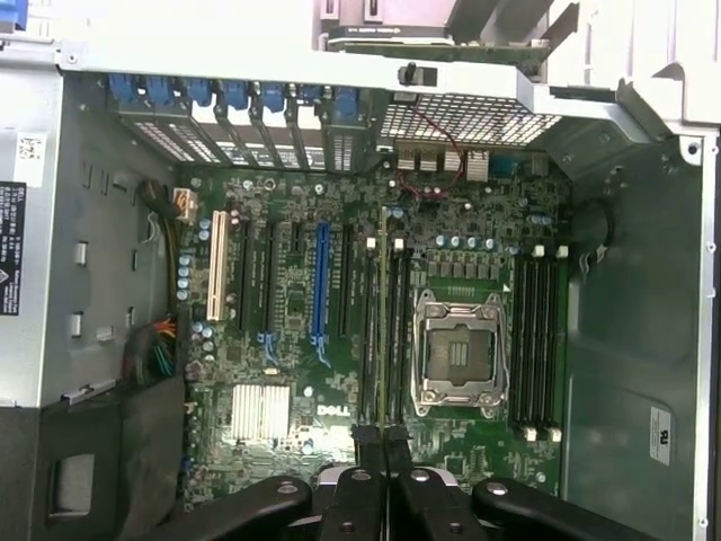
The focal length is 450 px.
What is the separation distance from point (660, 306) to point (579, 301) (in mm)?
97

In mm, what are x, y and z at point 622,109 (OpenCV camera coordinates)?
(143, -90, 240)

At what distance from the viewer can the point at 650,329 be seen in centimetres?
27.4

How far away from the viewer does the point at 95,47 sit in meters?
0.211

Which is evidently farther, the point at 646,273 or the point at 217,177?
the point at 217,177

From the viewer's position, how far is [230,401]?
357 mm

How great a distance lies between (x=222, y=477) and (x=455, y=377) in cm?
20.6

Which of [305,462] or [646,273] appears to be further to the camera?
[305,462]

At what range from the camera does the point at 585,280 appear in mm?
356

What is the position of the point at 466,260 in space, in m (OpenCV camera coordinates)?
(0.089, -0.012, 0.369)

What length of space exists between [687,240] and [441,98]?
0.158m

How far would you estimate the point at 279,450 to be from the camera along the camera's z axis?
358 millimetres

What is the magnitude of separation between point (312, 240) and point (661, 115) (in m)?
0.245

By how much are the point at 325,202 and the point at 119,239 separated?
0.156 m

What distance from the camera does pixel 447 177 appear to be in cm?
36.9

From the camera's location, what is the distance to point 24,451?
20.7 centimetres

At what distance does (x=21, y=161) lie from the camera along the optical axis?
213 mm

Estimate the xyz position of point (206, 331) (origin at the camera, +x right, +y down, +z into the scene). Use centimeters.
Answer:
(-12.2, 4.5, 35.2)

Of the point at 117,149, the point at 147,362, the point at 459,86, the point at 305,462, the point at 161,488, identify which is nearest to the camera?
the point at 459,86

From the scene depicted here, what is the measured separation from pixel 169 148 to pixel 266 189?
80mm

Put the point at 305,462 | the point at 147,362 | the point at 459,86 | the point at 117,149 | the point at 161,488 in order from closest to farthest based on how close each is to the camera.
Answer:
the point at 459,86 < the point at 117,149 < the point at 161,488 < the point at 147,362 < the point at 305,462

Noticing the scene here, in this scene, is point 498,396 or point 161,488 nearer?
point 161,488

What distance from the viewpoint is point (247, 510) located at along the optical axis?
0.272 feet
